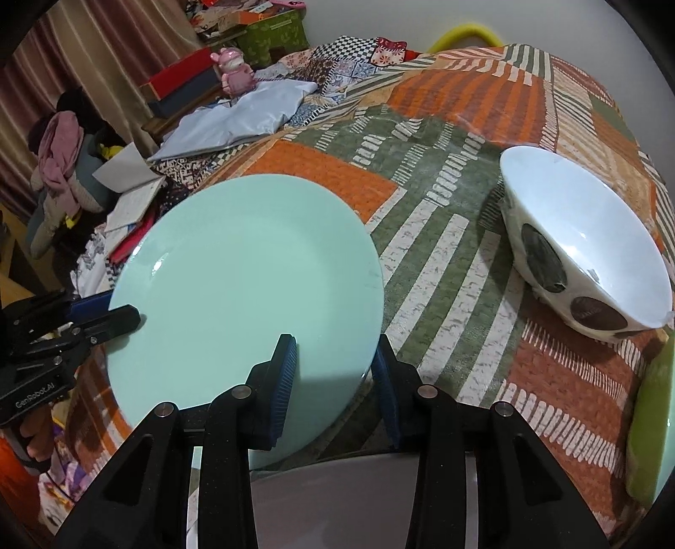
The distance between the lens and the pink figurine at <234, 70> is 63cm.
From the camera's viewpoint, the closer of the spot at pixel <227, 349> and the spot at pixel <397, 162> is the spot at pixel <227, 349>.
Between the spot at pixel <161, 311> and the spot at pixel <486, 348>, the object deeper in the scene is the spot at pixel <161, 311>.
